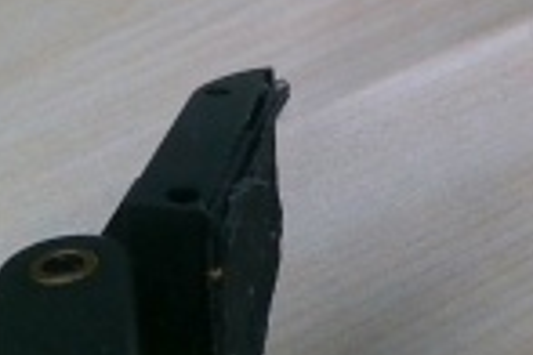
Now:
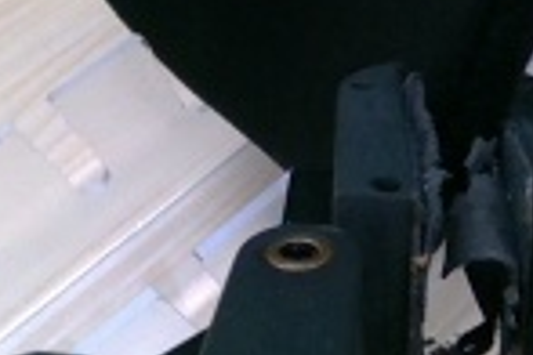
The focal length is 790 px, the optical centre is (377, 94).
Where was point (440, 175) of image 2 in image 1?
on the gripper
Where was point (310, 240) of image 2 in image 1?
on the gripper
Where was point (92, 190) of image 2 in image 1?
out of view
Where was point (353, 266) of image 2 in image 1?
on the gripper
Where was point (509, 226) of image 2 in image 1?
on the gripper
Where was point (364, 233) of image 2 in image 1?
on the gripper
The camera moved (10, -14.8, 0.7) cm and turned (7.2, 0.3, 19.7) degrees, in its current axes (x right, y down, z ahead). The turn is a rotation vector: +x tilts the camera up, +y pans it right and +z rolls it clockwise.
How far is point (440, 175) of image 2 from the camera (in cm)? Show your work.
Same point in image 1: it moves with the camera, so can't triangulate
Depth ~ 9.1 cm
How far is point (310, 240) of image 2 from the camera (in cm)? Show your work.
Same point in image 1: it moves with the camera, so can't triangulate
Depth ~ 7.4 cm
